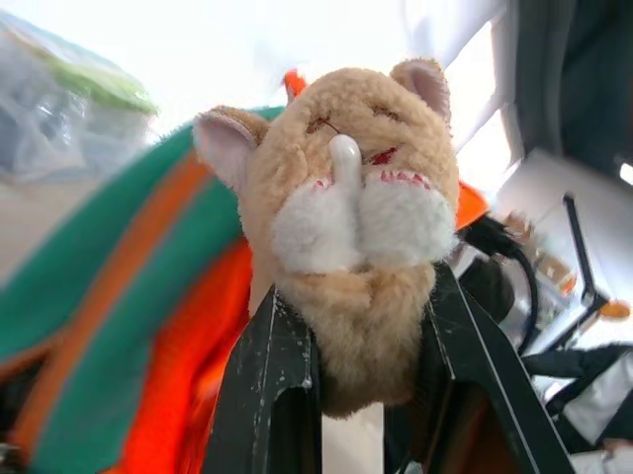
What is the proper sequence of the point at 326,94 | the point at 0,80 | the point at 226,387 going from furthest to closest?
the point at 0,80
the point at 326,94
the point at 226,387

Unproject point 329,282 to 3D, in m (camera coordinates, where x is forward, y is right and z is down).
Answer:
(0.067, 0.002, 0.008)

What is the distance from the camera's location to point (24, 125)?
1.387 ft

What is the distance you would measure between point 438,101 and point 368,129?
0.087 ft

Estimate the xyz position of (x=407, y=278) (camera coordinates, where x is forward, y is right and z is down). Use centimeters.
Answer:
(6.7, 1.6, 0.7)

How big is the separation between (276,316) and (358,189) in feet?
0.094

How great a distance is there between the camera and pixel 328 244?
69 mm

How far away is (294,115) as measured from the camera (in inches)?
3.43

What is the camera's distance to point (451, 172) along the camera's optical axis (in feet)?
0.256

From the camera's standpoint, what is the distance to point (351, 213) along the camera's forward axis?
0.072 meters

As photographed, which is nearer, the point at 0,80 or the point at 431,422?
the point at 431,422

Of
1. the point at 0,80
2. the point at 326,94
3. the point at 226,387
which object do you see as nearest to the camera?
the point at 226,387

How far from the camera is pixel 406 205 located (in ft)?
0.225

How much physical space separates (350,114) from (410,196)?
25mm

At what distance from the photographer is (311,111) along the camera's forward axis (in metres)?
0.085

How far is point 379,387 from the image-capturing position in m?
0.067

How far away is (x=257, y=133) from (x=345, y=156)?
2.9cm

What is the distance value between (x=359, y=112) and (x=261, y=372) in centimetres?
5.6

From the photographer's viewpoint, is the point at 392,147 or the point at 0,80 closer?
the point at 392,147

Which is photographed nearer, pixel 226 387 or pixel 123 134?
pixel 226 387

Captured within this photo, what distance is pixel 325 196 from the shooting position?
0.073 meters

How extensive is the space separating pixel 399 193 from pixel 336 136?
20mm

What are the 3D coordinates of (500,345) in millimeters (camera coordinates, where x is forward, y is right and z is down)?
(62, 30, 17)
